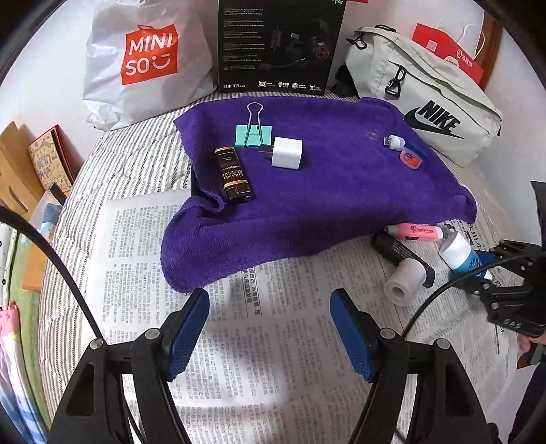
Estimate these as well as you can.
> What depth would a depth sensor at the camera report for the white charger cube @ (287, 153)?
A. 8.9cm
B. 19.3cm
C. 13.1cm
B
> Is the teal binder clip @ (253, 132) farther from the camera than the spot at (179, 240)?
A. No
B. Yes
B
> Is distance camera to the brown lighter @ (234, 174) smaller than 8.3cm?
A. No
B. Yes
A
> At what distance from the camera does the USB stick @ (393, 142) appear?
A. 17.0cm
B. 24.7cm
B
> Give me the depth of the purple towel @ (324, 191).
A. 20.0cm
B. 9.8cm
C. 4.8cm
A
